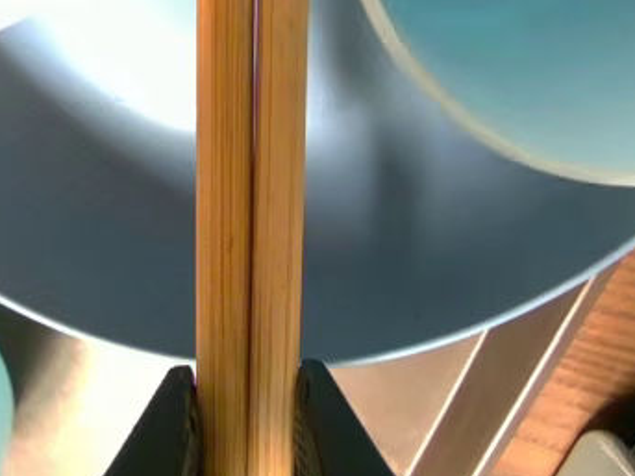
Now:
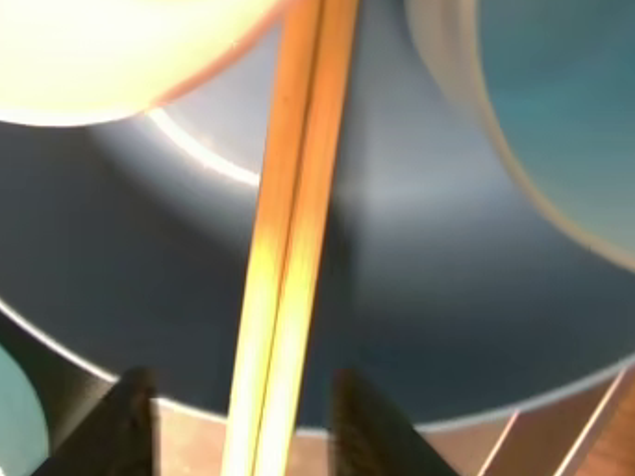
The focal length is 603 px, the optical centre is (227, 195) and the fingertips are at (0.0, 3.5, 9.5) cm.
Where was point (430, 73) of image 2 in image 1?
[361, 0]
